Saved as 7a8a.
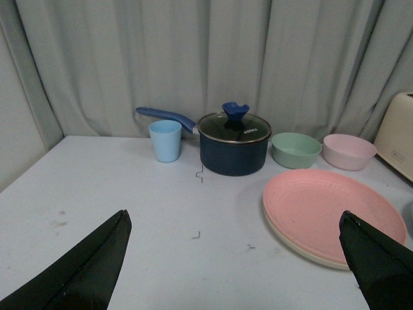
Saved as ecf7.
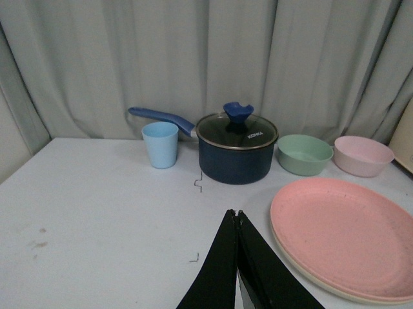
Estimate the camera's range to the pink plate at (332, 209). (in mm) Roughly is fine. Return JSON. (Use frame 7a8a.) {"value_mm": 471}
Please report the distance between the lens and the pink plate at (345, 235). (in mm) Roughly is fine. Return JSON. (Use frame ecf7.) {"value_mm": 400}
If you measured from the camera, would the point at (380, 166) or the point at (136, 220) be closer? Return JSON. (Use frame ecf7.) {"value": "point at (136, 220)"}
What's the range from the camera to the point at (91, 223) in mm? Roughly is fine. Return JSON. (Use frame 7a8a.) {"value_mm": 452}
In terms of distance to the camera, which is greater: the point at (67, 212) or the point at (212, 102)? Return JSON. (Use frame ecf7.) {"value": "point at (212, 102)"}
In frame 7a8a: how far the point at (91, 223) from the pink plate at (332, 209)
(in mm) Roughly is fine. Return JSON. {"value_mm": 436}
